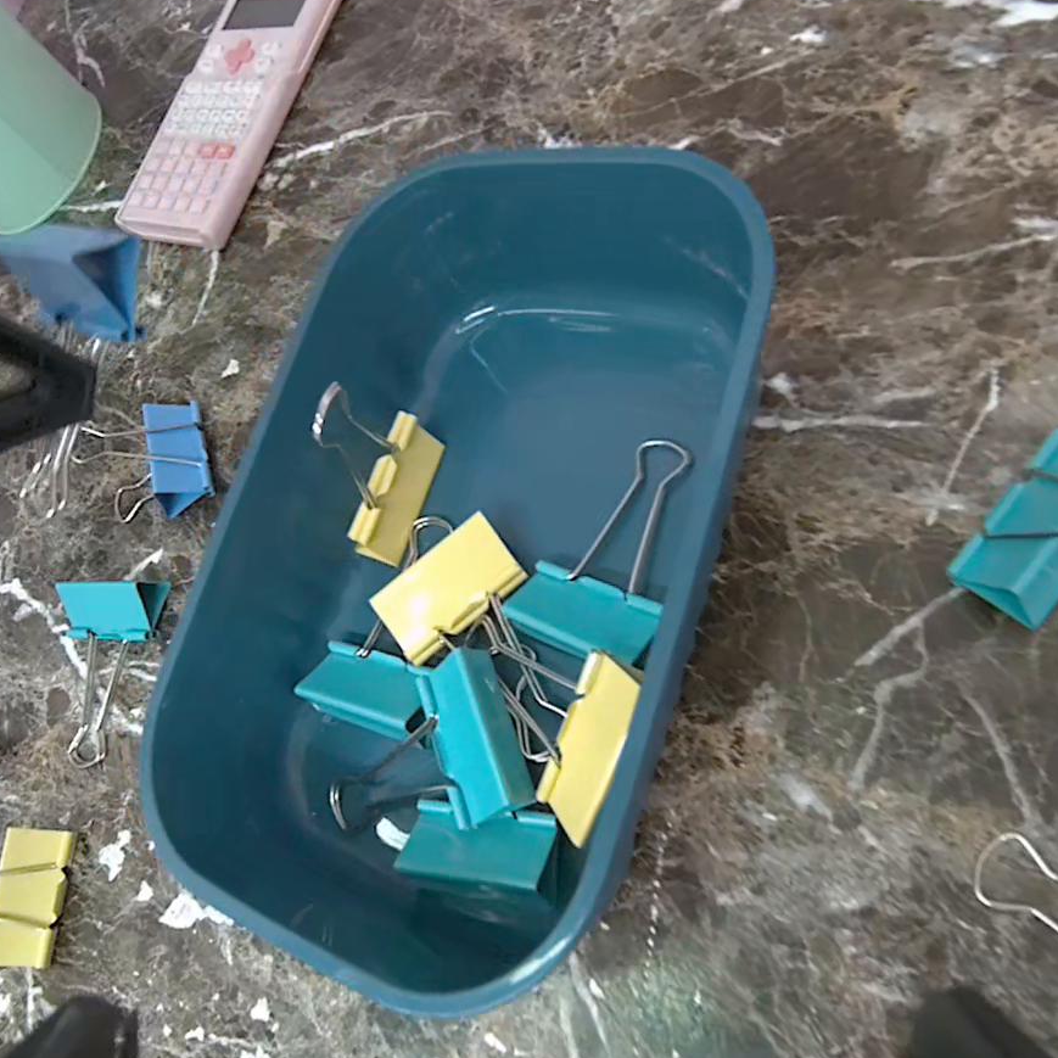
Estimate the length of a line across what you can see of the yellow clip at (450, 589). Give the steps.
Physical size ≈ 5.0 cm
Edges: (392, 635), (506, 546)
Size in pixels = √((506 - 392)² + (635 - 546)²) = 145 px
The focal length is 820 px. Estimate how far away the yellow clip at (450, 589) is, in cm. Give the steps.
Distance from the camera = focal length · physical size / size in pixels = 820 · 5.0 / 145 = 28.3 cm
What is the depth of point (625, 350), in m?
0.315
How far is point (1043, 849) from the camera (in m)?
0.218
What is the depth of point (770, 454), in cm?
28.2
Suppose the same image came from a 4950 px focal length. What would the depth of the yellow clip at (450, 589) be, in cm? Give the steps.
Distance from the camera = focal length · physical size / size in pixels = 4950 · 5.0 / 145 = 170.7 cm
